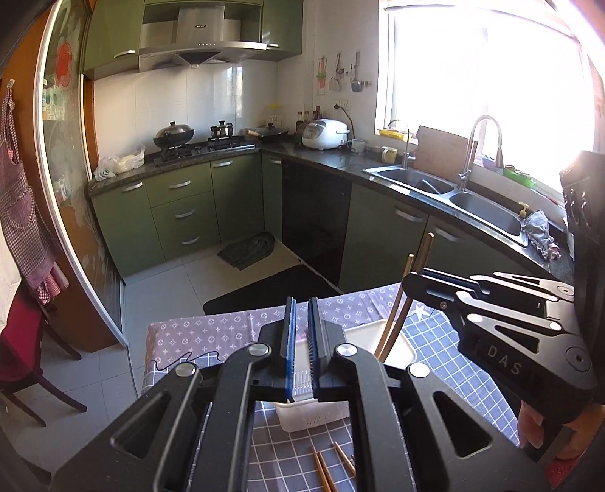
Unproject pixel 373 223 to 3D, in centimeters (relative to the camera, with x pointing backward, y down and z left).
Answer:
(-101.5, -10.9, -32.9)

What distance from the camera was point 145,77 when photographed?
1164mm

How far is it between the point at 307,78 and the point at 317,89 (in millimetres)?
140

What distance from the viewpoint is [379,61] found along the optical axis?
1127 mm

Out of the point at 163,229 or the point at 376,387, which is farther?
the point at 163,229

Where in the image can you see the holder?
(393,352)

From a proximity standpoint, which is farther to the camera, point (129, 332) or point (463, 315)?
point (129, 332)

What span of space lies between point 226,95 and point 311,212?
1.40 m

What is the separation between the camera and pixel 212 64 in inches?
56.71

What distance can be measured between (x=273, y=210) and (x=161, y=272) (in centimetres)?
102.2

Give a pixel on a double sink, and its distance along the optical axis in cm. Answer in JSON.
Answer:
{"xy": [450, 193], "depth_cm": 87.1}

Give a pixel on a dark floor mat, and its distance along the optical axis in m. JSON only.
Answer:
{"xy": [265, 291], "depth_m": 1.496}

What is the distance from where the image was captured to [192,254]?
1721 mm

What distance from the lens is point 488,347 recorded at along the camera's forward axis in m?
0.06

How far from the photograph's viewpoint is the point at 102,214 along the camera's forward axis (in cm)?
109.3

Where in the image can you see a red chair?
(23, 341)

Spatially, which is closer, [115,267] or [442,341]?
[442,341]

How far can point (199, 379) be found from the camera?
6.4 centimetres

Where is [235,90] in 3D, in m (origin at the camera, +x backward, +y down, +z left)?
(-1.701, -1.425, 0.595)

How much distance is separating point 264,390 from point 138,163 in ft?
5.98

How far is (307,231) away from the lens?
1.49 m
